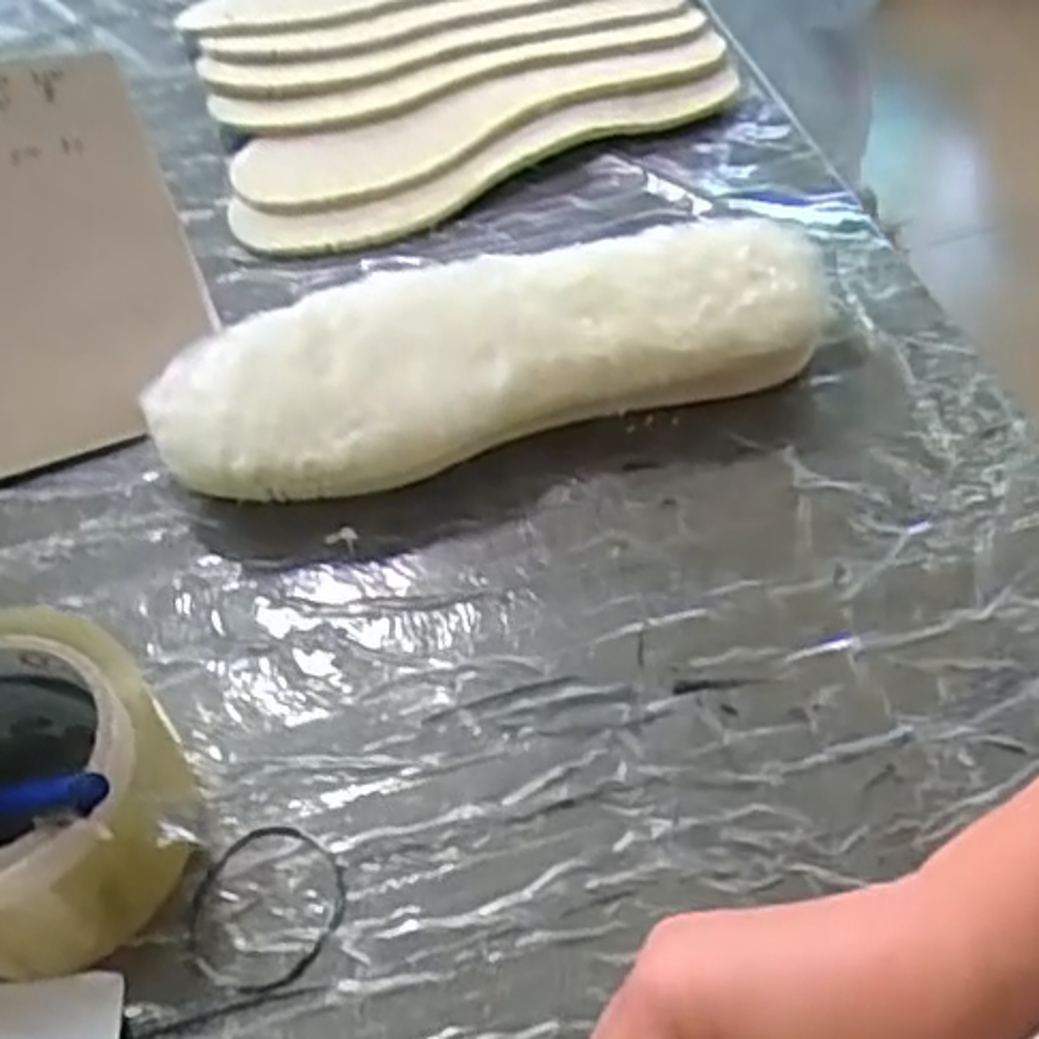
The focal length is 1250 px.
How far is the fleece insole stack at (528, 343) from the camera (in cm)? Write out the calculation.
Edge pixels: (153, 442), (822, 265)
Actual size ~ 29.6 cm
Size in pixels = sqrt((822 - 153)**2 + (442 - 265)**2) = 692 px
Distance = focal length * actual size / size in pixels = 1250 * 29.6 / 692 = 53.5 cm
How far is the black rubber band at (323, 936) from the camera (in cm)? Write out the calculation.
Edge pixels: (320, 842), (207, 975)
Actual size ~ 5.8 cm
Size in pixels = sqrt((320 - 207)**2 + (975 - 842)**2) = 175 px
Distance = focal length * actual size / size in pixels = 1250 * 5.8 / 175 = 41.4 cm
